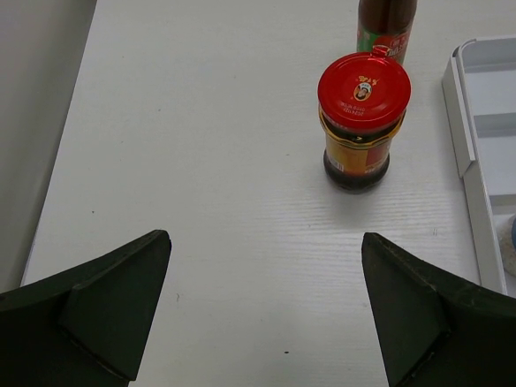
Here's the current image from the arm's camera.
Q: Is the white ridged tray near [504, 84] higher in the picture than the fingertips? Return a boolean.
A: True.
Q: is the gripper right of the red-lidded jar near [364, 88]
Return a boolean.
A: False
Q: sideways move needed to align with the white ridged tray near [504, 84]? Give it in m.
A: Just about 0.248 m to the right.
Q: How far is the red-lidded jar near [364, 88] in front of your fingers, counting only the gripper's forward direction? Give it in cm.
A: About 13.6 cm.
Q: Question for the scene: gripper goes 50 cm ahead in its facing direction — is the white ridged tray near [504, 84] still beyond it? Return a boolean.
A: False
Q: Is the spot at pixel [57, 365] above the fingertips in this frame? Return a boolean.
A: False.
